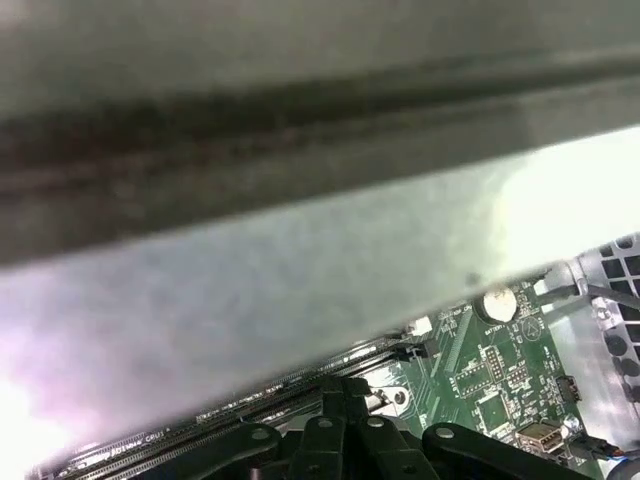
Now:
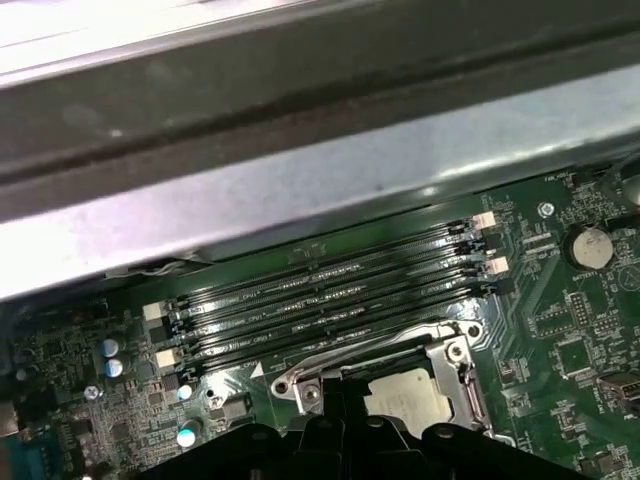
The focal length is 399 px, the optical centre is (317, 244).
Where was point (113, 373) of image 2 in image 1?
out of view
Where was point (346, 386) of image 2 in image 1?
on the gripper
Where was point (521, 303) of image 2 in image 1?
[442, 362]
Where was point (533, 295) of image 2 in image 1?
[452, 353]
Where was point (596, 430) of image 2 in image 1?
out of view
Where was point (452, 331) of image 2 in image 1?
[378, 400]
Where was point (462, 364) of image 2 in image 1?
hidden
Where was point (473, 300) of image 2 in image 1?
[397, 364]
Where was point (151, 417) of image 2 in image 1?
out of view
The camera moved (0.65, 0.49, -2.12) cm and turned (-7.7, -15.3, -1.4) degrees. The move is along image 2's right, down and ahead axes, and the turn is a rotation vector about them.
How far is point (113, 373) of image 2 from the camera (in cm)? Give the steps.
Match in image 1: out of view, so can't triangulate
Depth ~ 17.1 cm
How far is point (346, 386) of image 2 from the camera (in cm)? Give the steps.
Match in image 1: it moves with the camera, so can't triangulate
Depth ~ 14.3 cm
